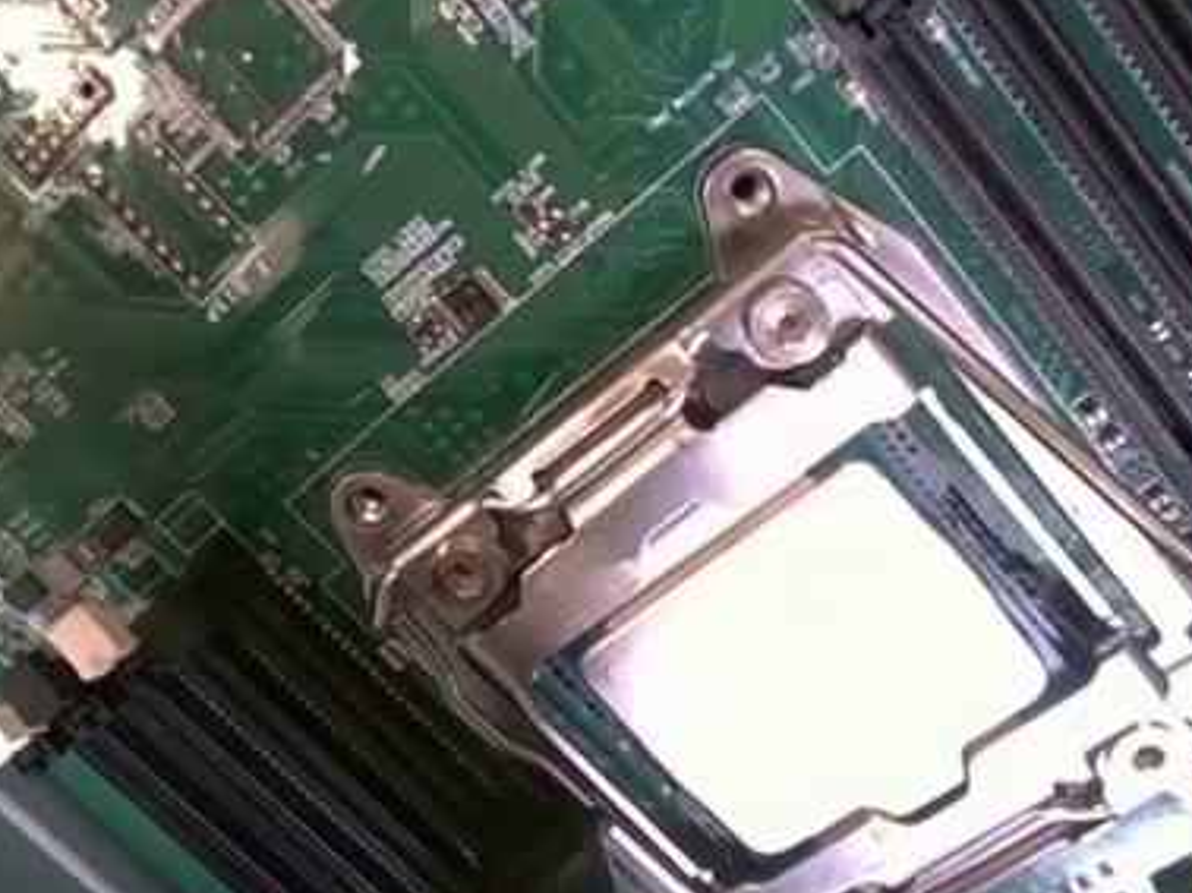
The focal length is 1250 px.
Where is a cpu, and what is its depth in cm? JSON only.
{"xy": [824, 654], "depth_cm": 14.2}
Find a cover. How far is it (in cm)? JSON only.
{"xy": [670, 446], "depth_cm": 13.5}
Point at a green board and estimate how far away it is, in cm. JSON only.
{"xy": [367, 130], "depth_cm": 13.2}
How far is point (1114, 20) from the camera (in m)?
0.118
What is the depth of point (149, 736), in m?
0.158
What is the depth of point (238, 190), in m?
0.136
